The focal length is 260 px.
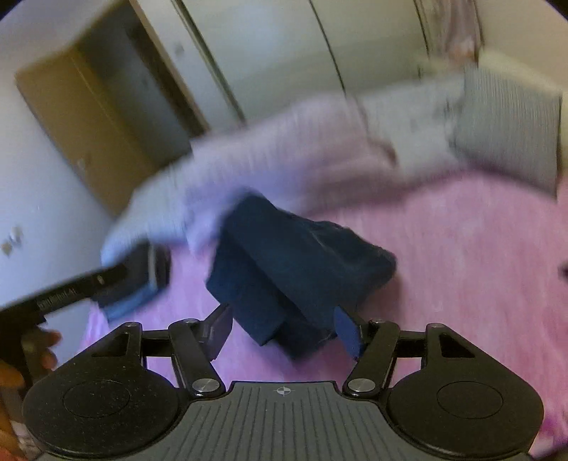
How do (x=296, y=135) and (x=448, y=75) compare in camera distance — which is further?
(x=448, y=75)

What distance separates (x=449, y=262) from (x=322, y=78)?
194.1 centimetres

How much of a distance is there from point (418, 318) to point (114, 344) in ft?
1.91

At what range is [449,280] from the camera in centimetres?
52.8

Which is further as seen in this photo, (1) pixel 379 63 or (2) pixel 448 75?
(1) pixel 379 63

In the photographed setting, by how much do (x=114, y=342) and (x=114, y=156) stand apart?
2.78 metres

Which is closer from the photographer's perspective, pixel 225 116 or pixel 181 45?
pixel 181 45

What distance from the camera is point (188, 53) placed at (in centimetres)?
166.6

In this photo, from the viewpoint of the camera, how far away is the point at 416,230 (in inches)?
26.02

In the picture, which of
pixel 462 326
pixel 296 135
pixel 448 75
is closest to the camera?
pixel 462 326

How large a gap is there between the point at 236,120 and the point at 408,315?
2189 mm

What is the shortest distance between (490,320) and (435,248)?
0.24 m

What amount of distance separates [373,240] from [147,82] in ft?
10.06

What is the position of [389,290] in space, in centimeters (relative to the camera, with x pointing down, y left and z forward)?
(11.1, -26.5, 58.6)

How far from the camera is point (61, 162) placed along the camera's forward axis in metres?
1.56

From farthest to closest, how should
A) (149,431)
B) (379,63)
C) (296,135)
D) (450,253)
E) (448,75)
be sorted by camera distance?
1. (379,63)
2. (448,75)
3. (296,135)
4. (450,253)
5. (149,431)

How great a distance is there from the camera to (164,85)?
2503 mm

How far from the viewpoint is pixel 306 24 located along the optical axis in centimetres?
151.0

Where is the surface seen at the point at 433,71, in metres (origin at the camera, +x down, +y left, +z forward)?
(-1.082, -0.966, 1.172)

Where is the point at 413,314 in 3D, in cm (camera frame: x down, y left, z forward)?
(15.7, -30.1, 52.0)

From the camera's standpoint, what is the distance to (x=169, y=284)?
927 mm

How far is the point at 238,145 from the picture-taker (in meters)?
0.87

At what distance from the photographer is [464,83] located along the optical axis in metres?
0.61
